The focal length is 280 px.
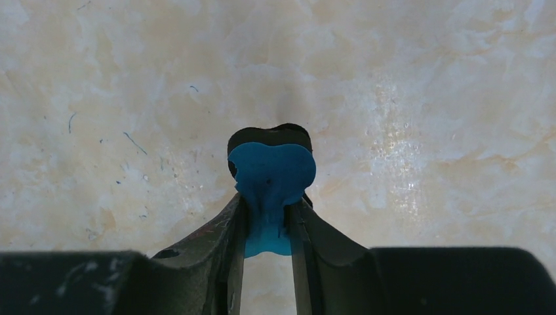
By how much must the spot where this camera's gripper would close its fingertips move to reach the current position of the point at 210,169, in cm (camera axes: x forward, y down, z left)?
(6.5, -1.3, 4.7)

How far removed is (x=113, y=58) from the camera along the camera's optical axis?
7.91 inches

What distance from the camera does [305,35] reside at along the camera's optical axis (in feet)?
0.588

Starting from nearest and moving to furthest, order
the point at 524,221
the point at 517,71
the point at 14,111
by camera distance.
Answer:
the point at 517,71 < the point at 524,221 < the point at 14,111

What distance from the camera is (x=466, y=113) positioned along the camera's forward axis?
178 millimetres

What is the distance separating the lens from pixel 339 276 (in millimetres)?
47

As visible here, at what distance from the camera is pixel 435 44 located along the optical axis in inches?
6.69

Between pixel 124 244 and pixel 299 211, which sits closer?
pixel 299 211

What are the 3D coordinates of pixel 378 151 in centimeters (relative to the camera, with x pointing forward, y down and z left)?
(19.2, -0.5, -6.8)

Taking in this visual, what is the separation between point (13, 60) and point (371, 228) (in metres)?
0.297

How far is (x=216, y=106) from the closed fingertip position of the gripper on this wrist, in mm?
87

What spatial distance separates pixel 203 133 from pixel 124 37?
85 millimetres

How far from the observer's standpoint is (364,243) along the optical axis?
21.3 cm

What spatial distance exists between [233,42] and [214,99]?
1.58 inches

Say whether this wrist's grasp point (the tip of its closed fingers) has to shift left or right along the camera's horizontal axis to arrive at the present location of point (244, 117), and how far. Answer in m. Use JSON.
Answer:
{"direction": "left", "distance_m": 0.019}

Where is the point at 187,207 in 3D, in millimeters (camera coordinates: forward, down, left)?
(226, 39, 72)

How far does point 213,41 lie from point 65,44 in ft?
0.369

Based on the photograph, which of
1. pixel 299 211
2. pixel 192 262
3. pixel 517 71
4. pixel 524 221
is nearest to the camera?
pixel 192 262

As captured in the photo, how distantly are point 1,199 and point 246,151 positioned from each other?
0.269 meters

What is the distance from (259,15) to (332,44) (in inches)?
1.98

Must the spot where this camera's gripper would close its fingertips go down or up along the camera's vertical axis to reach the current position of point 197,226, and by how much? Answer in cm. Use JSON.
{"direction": "down", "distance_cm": 3.4}

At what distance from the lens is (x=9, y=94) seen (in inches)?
8.69

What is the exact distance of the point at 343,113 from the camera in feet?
0.620

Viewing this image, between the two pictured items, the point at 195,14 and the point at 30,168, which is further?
the point at 30,168

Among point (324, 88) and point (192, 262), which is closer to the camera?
point (192, 262)

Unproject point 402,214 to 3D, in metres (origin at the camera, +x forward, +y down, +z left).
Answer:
(0.202, 0.039, -0.089)

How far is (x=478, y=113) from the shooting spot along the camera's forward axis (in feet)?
0.580
